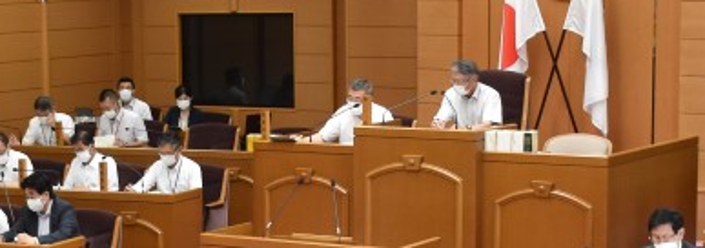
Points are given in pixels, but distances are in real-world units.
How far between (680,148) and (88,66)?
7814mm

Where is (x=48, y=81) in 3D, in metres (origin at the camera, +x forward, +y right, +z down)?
(15.29, -2.92, -0.41)

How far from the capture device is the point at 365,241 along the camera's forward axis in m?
9.08

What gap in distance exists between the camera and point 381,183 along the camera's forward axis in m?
9.01

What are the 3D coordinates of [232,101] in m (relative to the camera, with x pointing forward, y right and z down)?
(15.67, -1.18, -0.22)

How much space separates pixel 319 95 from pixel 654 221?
7.76 metres

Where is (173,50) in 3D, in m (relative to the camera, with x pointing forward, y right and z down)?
(15.96, -1.79, -0.74)

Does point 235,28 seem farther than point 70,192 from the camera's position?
Yes

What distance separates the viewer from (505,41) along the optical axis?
11.4 metres

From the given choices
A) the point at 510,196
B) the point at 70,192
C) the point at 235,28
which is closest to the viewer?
the point at 510,196

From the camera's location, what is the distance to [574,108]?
11.3 m

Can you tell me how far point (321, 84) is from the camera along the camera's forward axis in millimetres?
15270

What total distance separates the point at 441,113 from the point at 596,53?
4.86 ft

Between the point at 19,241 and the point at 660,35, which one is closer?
the point at 19,241

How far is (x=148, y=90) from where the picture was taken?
1621 centimetres

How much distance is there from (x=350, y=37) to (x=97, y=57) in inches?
113

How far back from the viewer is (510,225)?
28.9 feet

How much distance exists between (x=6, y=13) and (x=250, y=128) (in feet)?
8.13

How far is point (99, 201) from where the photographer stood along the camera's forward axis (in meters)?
10.3

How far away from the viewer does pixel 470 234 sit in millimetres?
8837

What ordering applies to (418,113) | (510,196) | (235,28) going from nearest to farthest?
(510,196)
(418,113)
(235,28)

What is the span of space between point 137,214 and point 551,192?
2.89m

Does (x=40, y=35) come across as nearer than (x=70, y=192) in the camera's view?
No
